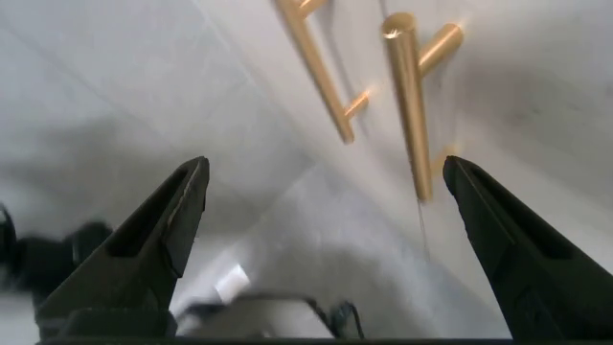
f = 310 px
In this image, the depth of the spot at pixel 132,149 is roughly 21.8 in.
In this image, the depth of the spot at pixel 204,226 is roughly 30.9 in.
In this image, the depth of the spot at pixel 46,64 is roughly 16.3 in.
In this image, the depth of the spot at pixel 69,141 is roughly 19.2 in.
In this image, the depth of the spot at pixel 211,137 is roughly 24.7 in.
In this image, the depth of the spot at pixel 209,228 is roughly 31.4 in.
